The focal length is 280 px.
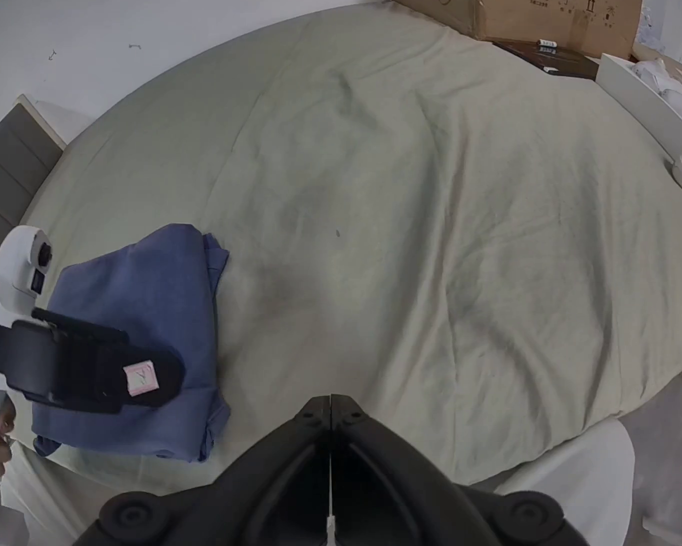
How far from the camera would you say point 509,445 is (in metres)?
0.12

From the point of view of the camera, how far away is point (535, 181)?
0.20m

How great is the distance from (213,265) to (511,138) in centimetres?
30.5

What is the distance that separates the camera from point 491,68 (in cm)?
31.4

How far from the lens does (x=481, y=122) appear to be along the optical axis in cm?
25.0

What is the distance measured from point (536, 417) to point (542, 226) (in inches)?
5.42

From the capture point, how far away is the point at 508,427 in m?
0.13

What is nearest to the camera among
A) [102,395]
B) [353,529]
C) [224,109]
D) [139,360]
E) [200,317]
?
[353,529]

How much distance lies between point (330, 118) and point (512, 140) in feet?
0.64

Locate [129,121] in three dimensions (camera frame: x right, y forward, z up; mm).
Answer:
(-533, 523, 395)

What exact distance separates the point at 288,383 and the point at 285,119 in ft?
0.96

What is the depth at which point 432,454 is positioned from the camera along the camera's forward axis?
0.13 metres

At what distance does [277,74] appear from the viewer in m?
0.40

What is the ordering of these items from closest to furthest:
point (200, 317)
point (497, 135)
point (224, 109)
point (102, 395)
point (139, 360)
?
point (102, 395)
point (139, 360)
point (200, 317)
point (497, 135)
point (224, 109)

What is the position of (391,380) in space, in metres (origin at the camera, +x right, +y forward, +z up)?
(0.029, 0.155, -0.062)

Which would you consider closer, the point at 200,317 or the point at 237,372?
the point at 237,372

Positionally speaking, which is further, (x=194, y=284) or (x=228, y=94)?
(x=228, y=94)

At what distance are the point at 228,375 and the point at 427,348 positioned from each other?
131mm

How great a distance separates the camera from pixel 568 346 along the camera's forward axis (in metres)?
0.14

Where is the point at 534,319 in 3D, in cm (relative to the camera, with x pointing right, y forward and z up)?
(12.4, 15.3, -2.8)

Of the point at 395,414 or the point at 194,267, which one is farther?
the point at 194,267

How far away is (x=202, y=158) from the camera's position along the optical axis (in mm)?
307

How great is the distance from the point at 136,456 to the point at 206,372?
0.325 feet
